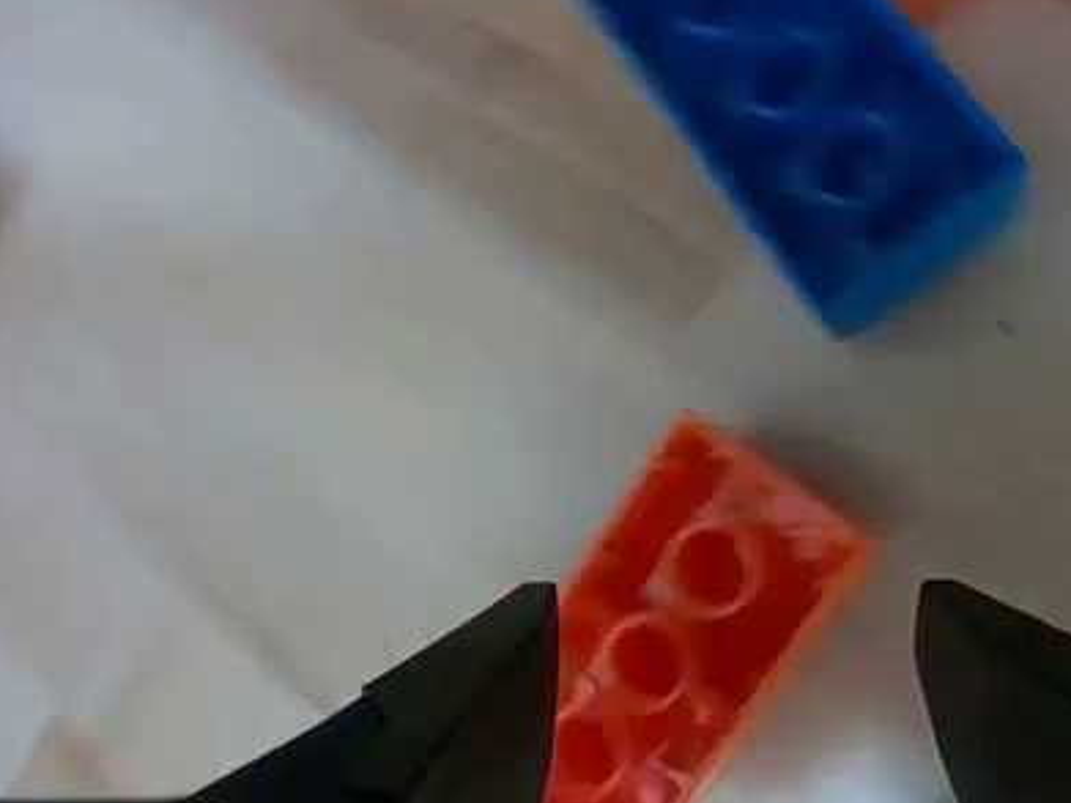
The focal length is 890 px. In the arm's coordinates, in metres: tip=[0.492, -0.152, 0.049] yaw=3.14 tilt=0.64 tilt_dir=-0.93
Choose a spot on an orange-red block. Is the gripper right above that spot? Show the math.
Orange-red block: pixel (675, 642)
Spot straight below the gripper: (747, 627)
Offset right in the image ≈ -0.010 m
Offset up in the image ≈ -0.002 m
Image right, in the arm's axes = (cos(yaw), sin(yaw)) = (cos(3.14), sin(3.14)) = (-1.000, 0.002)
Image up, in the arm's axes = (-sin(yaw), cos(yaw)) = (-0.002, -1.000)
Move = offset right × image right + offset up × image up = -0.010 × (-1.000, 0.002) + (-0.002) × (-0.002, -1.000) = (0.010, 0.002) m
Goal = tip + move = (0.492, -0.152) + (0.010, 0.002) = (0.502, -0.150) m
Length of the move = √(0.010² + 0.002²) = 0.010 m
Lined up (within 0.02 m)? 0.010 < 0.02, so yes
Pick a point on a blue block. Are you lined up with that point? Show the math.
Blue block: pixel (825, 108)
Spot straight below the gripper: (747, 627)
Offset right in the image ≈ 0.013 m
Offset up in the image ≈ 0.066 m
Image right, in the arm's axes = (cos(yaw), sin(yaw)) = (cos(3.14), sin(3.14)) = (-1.000, 0.002)
Image up, in the arm's axes = (-sin(yaw), cos(yaw)) = (-0.002, -1.000)
Move = offset right × image right + offset up × image up = 0.013 × (-1.000, 0.002) + 0.066 × (-0.002, -1.000) = (-0.013, -0.066) m
Goal = tip + move = (0.492, -0.152) + (-0.013, -0.066) = (0.479, -0.218) m
Length of the move = √((-0.013)² + (-0.066)²) = 0.067 m
Lined up (within 0.02 m)? 0.067 ≥ 0.02, so no
